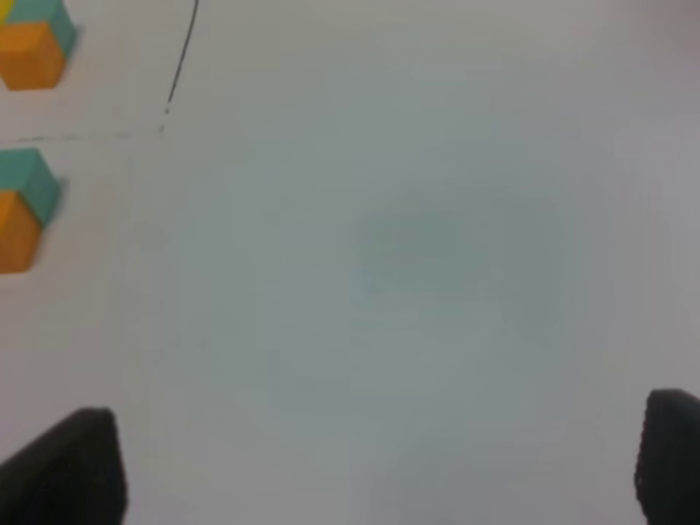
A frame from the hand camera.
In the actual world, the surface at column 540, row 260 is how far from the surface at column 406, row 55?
233 mm.
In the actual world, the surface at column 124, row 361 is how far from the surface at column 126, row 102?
244 mm.
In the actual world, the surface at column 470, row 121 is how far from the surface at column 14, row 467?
456 mm.
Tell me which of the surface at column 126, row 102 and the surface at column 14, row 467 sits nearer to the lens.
The surface at column 14, row 467.
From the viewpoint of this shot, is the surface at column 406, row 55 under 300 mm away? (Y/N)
N.
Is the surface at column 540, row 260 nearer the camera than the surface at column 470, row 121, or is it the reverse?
The surface at column 540, row 260.
